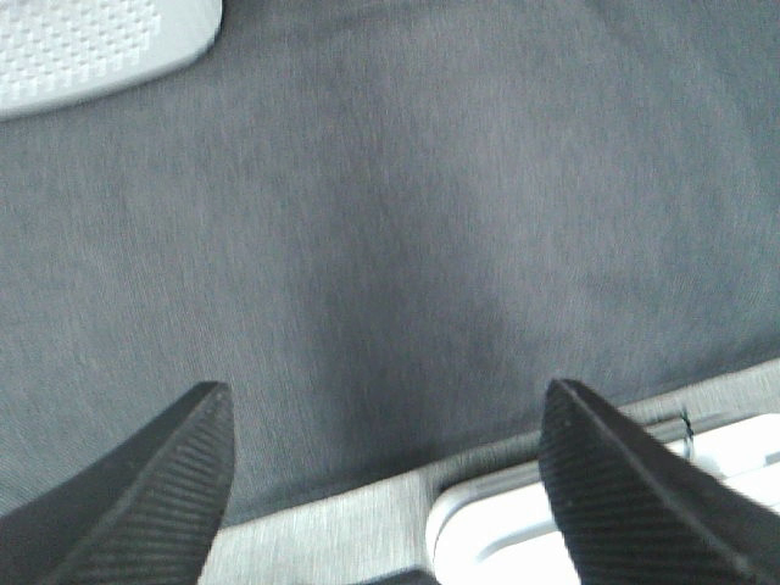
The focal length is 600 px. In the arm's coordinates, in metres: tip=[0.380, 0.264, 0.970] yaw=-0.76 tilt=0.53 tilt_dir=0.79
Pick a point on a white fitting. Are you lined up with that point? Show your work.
White fitting: pixel (517, 522)
Where the gripper would land: (372, 388)
Gap right in the picture ≈ 0.079 m
Gap up in the picture ≈ -0.068 m
Picture right, in the arm's axes = (cos(yaw), sin(yaw)) = (cos(-0.76), sin(-0.76)) = (0.725, -0.689)
Picture up, in the arm's axes = (-sin(yaw), cos(yaw)) = (0.689, 0.725)
Move = gap right × picture right + gap up × picture up = 0.079 × (0.725, -0.689) + (-0.068) × (0.689, 0.725) = (0.010, -0.104) m
Target = tip + move = (0.380, 0.264) + (0.010, -0.104) = (0.390, 0.160) m
Distance to move = √(0.010² + (-0.104)²) = 0.104 m
Lined up (within 0.02 m)? 0.104 ≥ 0.02, so no
